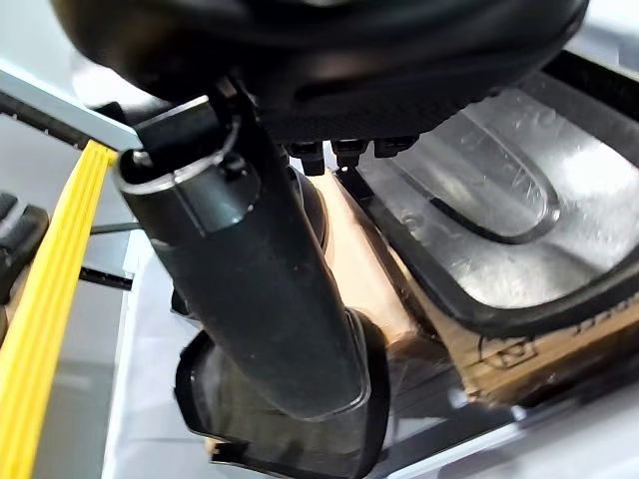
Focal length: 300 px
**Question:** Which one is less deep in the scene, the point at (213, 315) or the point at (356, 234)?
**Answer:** The point at (213, 315).

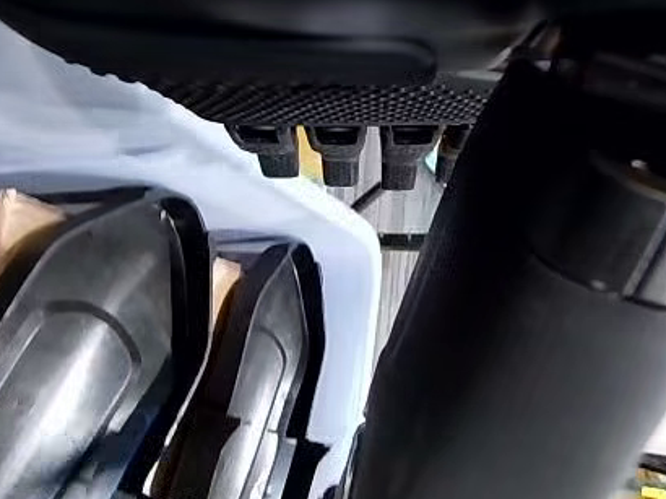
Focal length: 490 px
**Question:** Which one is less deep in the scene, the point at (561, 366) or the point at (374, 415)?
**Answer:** The point at (561, 366).

